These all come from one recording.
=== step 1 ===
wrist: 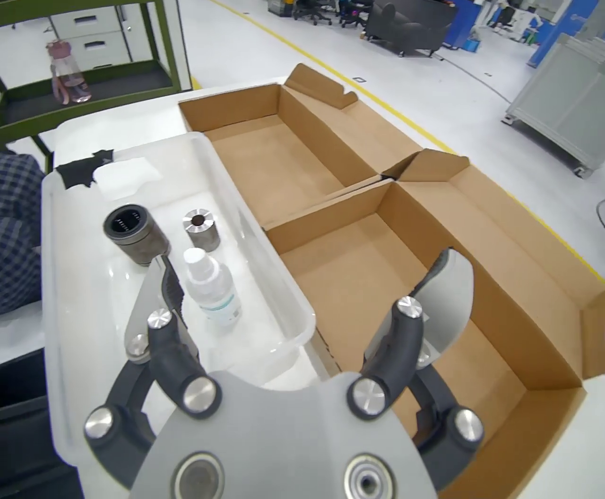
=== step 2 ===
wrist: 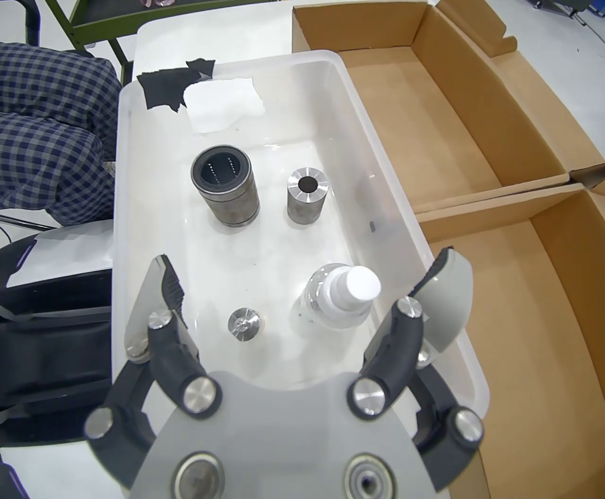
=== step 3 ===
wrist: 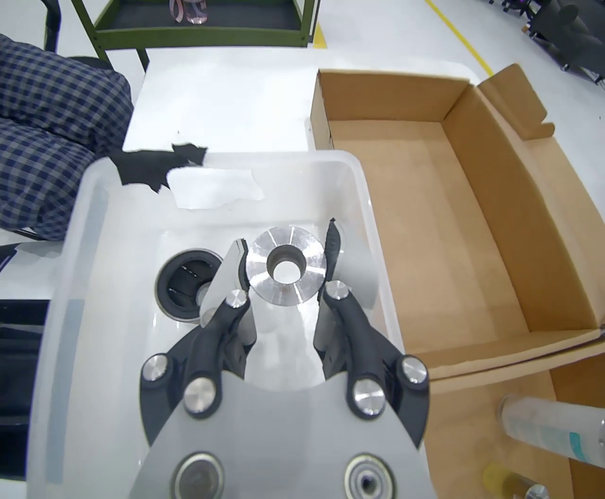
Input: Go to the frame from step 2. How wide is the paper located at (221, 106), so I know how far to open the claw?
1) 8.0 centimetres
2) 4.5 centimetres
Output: 2
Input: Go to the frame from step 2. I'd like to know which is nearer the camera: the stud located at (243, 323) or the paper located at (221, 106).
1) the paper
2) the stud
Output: 2
